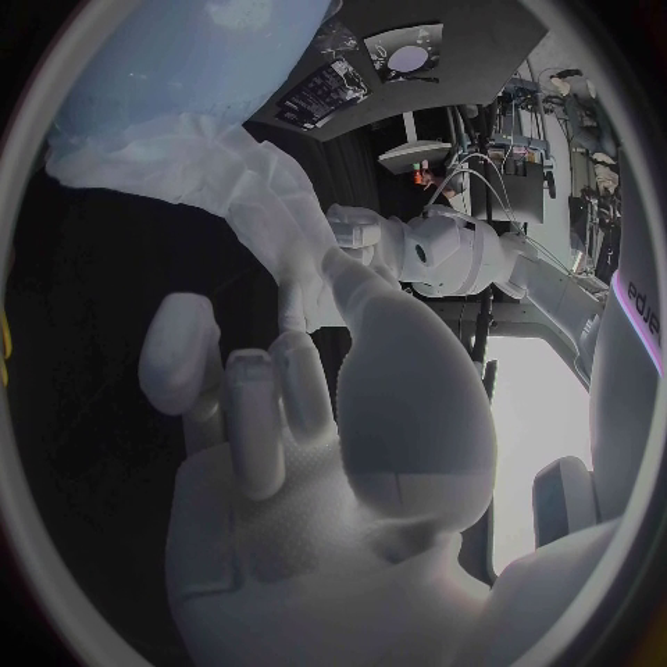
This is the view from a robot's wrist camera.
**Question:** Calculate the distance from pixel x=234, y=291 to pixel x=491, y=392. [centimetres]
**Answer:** 89.4 cm

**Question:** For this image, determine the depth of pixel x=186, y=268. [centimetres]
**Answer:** 46.8 cm

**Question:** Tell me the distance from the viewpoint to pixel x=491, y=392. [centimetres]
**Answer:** 40.4 cm

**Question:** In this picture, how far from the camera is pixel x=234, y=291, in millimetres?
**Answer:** 639 mm

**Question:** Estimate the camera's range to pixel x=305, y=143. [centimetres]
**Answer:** 89.6 cm

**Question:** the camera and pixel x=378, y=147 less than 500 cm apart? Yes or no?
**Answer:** yes

